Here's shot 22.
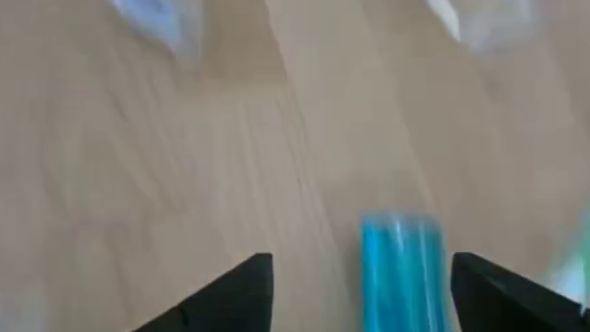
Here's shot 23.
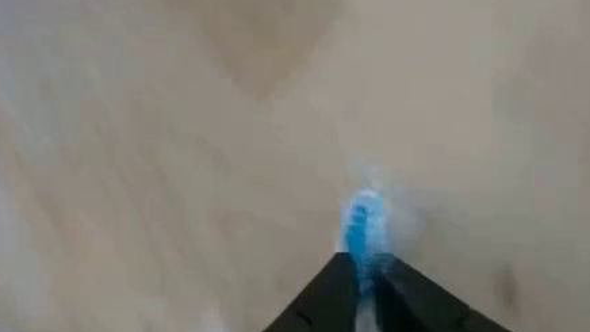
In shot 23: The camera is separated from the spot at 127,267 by 16.3 cm.
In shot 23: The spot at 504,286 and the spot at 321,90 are 8.3 cm apart.
